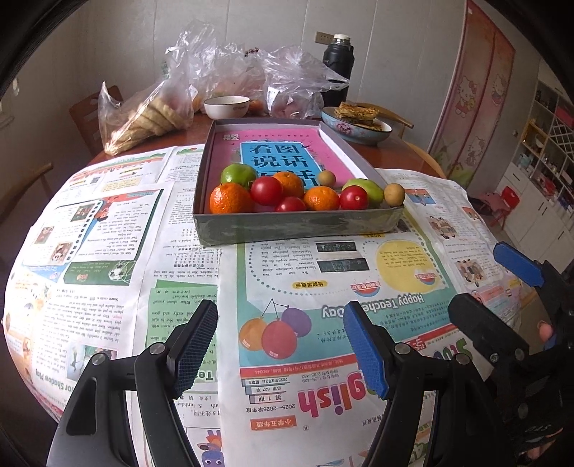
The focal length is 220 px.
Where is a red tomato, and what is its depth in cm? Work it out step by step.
Position in the image: (266, 190)
Opposite edges: (250, 189), (282, 192)
Span in the image = √((282 − 250)² + (192 − 189)²) = 32 px
Actual span ≈ 3.0 cm
Depth = focal length × actual span / span in the image = 220 × 3.0 / 32 = 20.6 cm
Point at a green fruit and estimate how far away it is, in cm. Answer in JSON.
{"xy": [375, 193], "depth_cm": 22.5}
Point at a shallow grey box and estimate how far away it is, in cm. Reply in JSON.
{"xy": [216, 229], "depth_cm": 19.6}
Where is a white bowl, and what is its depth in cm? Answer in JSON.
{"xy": [226, 106], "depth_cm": 41.4}
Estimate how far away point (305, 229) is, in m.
0.22
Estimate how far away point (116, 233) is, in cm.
20.9
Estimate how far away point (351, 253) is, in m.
0.22
